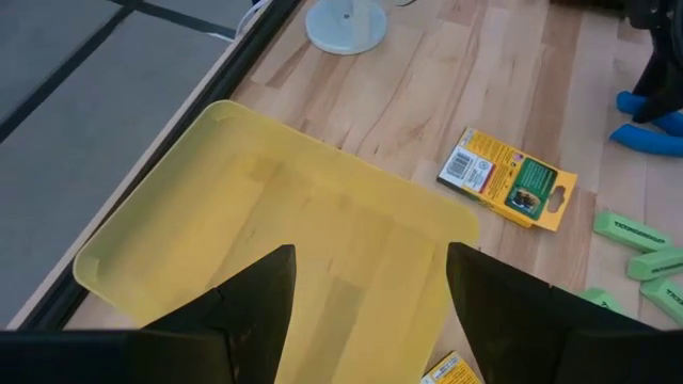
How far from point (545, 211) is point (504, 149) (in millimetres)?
74

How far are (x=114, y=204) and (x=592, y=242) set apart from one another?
18.25 inches

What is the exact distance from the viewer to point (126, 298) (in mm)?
301

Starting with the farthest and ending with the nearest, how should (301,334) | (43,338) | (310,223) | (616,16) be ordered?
(616,16)
(310,223)
(301,334)
(43,338)

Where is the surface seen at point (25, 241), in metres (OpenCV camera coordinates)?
(-1.201, 0.173, 1.288)

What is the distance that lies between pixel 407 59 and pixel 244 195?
0.851 feet

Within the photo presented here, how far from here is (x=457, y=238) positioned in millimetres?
312

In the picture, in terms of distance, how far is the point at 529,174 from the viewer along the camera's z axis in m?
0.34

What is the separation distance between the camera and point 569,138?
374mm

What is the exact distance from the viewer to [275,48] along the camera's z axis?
0.44 metres

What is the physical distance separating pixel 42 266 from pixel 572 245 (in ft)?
5.32

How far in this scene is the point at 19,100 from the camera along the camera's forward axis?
159.3cm

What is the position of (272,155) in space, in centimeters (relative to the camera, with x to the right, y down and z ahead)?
(-7.4, -4.2, 36.0)

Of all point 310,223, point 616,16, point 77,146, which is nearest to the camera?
point 310,223

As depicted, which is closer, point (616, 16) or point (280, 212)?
point (280, 212)

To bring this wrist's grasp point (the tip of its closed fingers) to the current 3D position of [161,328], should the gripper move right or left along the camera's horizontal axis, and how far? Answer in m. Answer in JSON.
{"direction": "left", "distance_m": 0.041}

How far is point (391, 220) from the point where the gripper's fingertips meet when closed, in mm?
227

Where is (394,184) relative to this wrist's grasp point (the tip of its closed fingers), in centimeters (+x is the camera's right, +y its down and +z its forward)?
(3.3, -2.9, 18.3)

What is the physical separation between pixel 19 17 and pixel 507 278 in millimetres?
2686

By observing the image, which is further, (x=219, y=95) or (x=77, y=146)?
(x=77, y=146)

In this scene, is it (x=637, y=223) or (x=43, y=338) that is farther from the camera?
(x=637, y=223)

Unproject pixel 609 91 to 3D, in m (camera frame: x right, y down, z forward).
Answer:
(0.313, -0.123, 0.402)

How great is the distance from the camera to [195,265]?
319mm

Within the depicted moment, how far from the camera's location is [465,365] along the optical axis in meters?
0.27

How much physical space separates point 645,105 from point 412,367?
1.165 ft

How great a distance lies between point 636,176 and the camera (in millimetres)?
352

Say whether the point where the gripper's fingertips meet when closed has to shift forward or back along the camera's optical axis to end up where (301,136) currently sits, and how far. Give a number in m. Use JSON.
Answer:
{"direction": "forward", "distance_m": 0.187}
